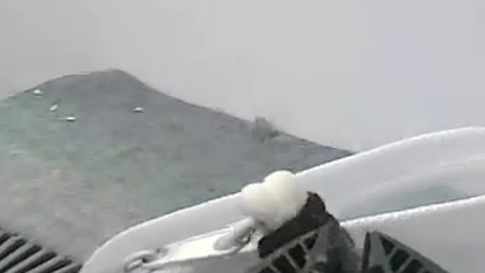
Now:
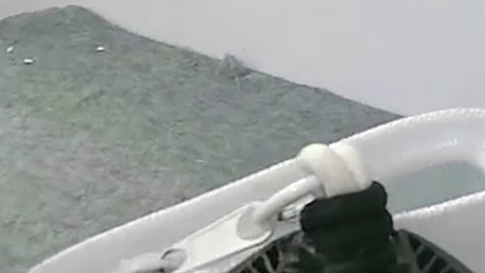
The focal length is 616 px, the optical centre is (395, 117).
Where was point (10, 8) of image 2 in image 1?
[54, 72]
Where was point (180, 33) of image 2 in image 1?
[214, 96]
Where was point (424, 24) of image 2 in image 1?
[448, 88]
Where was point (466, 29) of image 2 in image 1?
out of view
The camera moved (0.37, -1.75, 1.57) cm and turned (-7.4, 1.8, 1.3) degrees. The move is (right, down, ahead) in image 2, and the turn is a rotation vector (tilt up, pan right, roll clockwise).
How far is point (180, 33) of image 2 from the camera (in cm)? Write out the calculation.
In image 1: (214, 96)
Lens distortion: small
Without the rotation = (214, 96) rotated by (7.4, -1.8, -1.3) degrees = (189, 19)
Disparity in y = 19 − 33 = -14 px
Pixels from centre = 19 − 117 = -98 px
Depth = (focal length × move down − pixels from centre × move ahead) / disparity = (616 × (-1.75) − (-98) × 1.57) / (-14) = (-1078 − (-153.86)) / (-14) = -924.14 / (-14) = 66.0 cm
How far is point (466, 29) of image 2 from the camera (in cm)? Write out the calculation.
In image 1: out of view, so can't triangulate
Depth ≈ 51.6 cm
